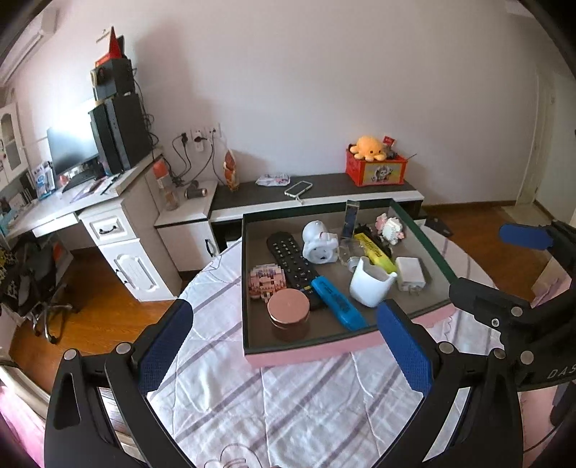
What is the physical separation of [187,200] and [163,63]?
0.811 meters

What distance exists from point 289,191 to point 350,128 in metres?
0.543

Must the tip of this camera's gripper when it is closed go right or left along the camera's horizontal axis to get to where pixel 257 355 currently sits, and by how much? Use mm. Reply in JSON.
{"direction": "left", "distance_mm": 24}

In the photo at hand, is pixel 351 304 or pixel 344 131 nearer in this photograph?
pixel 351 304

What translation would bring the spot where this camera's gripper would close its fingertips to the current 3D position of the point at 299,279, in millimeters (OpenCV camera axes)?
(24, 24, 172)

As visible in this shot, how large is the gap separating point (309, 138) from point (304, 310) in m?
1.163

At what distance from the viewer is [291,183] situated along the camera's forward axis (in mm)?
1224

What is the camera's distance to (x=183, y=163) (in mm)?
1158

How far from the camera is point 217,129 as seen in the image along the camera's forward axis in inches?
42.78

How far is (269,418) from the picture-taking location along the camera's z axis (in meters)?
0.173

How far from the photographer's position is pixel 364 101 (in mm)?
1060

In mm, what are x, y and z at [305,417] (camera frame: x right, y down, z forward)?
(23, 187, 172)

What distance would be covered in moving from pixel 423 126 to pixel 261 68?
43.82 inches

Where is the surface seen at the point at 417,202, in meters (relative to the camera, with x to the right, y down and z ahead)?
(0.766, -0.196, 1.081)

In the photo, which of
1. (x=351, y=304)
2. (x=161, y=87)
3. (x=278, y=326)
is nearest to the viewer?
(x=278, y=326)

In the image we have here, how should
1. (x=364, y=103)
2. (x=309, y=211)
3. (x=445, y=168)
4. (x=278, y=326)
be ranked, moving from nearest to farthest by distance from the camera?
(x=278, y=326)
(x=309, y=211)
(x=364, y=103)
(x=445, y=168)

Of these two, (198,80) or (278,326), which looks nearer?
(278,326)

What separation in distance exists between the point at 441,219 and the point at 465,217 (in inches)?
13.81

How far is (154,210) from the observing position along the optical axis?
990 millimetres

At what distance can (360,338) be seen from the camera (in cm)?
20.3

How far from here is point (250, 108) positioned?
1.041 meters

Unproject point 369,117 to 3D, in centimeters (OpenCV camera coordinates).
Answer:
(52.2, -71.7, 112.3)

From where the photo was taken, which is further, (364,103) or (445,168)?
(445,168)

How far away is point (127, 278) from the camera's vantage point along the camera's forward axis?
973 mm

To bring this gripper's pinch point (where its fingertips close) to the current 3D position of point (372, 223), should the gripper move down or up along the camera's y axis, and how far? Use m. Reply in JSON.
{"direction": "up", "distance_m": 0.060}

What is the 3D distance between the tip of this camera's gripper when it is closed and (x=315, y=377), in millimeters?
149

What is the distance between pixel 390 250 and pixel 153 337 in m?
0.346
